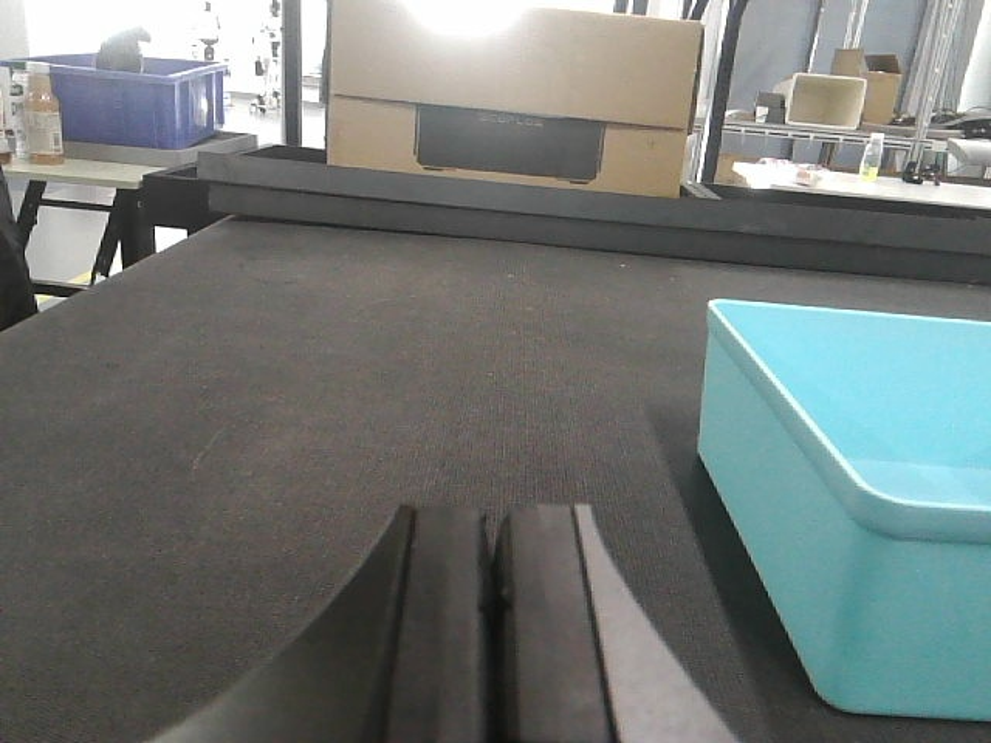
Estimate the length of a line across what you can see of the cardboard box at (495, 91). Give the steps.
True size ≈ 45.7 cm
Edge pixels: (331, 76), (693, 110)
Size in the image = √((693 - 331)² + (110 - 76)²) = 364 px
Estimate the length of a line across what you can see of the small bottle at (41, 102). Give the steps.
True size ≈ 18.1 cm
Edge pixels: (38, 63), (47, 165)
Size in the image = √((47 - 38)² + (165 - 63)²) = 102 px
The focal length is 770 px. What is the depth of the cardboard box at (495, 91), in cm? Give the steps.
Depth = focal length × true size / size in the image = 770 × 45.7 / 364 = 96.7 cm
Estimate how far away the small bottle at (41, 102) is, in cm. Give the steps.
Depth = focal length × true size / size in the image = 770 × 18.1 / 102 = 136.6 cm
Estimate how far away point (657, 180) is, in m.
0.992
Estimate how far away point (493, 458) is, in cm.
46.7
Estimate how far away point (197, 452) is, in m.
0.449
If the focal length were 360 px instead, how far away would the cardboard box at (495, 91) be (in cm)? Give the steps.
Depth = focal length × true size / size in the image = 360 × 45.7 / 364 = 45.2 cm
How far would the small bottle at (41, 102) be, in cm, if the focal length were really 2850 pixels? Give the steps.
Depth = focal length × true size / size in the image = 2850 × 18.1 / 102 = 505.7 cm
